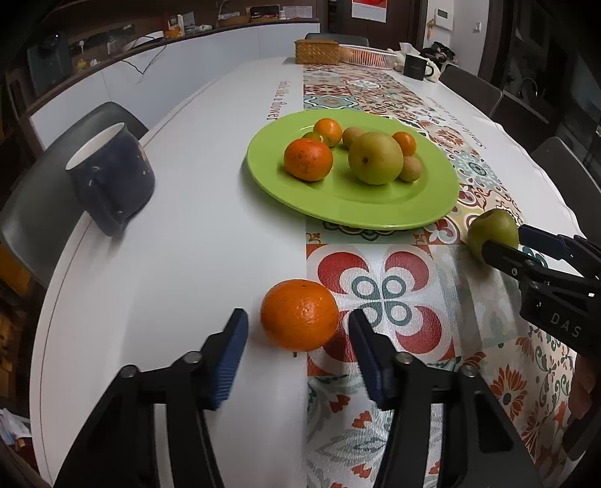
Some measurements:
farthest of the orange located at (299, 311) and the dark mug located at (111, 173): the dark mug
lens-to-plate distance: 0.187 m
measured distance the dark mug located at (111, 173) to the orange located at (299, 311): 0.201 m
the orange located at (299, 311) breadth: 0.039 m
